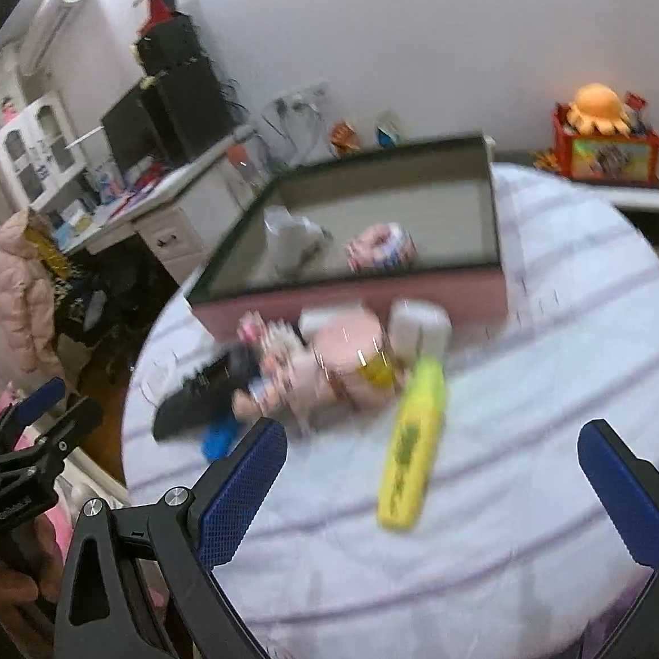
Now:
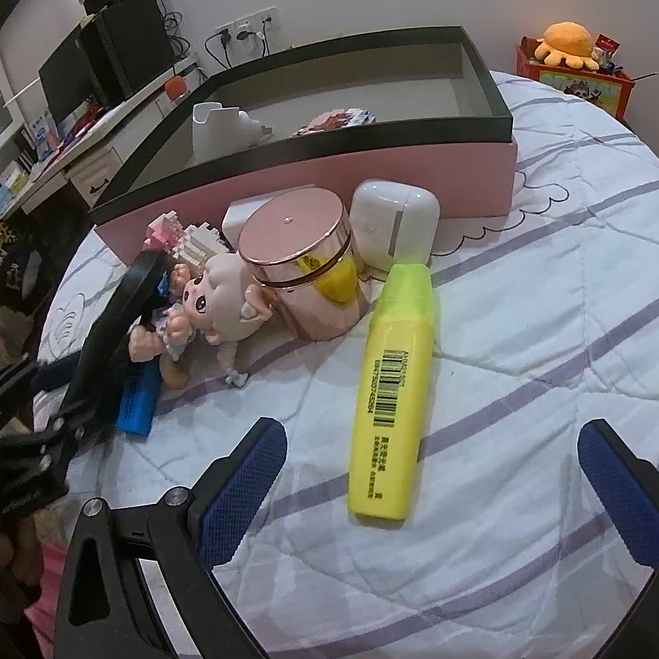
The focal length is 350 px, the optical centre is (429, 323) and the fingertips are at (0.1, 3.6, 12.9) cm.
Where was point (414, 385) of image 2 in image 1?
[424, 444]
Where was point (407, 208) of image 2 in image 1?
[427, 325]
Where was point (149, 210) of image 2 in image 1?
[236, 305]
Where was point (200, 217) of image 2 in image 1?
[278, 314]
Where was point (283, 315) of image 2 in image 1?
[343, 395]
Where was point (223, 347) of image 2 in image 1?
[301, 411]
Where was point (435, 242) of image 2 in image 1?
[448, 345]
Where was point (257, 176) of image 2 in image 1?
[320, 290]
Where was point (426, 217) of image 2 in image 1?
[441, 331]
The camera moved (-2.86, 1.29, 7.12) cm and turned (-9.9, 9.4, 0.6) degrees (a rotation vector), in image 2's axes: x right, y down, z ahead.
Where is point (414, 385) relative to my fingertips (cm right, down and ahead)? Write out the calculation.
Match in image 1: (424, 444)
Lens distortion: small
Corrected for the turn = (424, 444) rotated by (9.9, -9.4, -0.6) degrees = (368, 381)
Parallax in x = 368 - 414 = -46 px
Pixels from centre = 368 - 429 = -61 px
Depth = (focal length * move right - pixels from centre * move ahead) / parallax = (350 * (-2.86) - (-61) * 7.12) / (-46) = (-1001 - (-434.32)) / (-46) = -566.68 / (-46) = 12.3 cm
Right of the camera = (x - centre x) * depth / focal length = (414 - 429) * 12.3 / 350 = -0.5 cm
Down from the camera = (y - centre y) * depth / focal length = (385 - 323) * 12.3 / 350 = 2.2 cm
From the fingertips = (right, down, depth) - fingertips = (-0.5, 2.2, 12.3) - (0.1, 3.6, 12.9) = (-0.6, -1.4, -0.6) cm
Between the fingers? maybe
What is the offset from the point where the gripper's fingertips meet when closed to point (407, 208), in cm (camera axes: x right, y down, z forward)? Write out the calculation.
Match in image 1: (427, 325)
Lens distortion: small
Corrected for the turn = (427, 325) rotated by (9.9, -9.4, -0.6) degrees = (368, 264)
Parallax in y = 264 - 208 = 56 px
Pixels from centre = 264 - 323 = -59 px
Depth = (focal length * move down - pixels from centre * move ahead) / parallax = (350 * 1.29 - (-59) * 7.12) / 56 = (451.5 - (-420.08)) / 56 = 871.58 / 56 = 15.6 cm
Right of the camera ≈ -1.0 cm
Down from the camera ≈ -5.3 cm
From the fingertips = (right, down, depth) - fingertips = (-1.0, -5.3, 15.6) - (0.1, 3.6, 12.9) = (-1.1, -8.9, 2.7) cm
Between the fingers? no
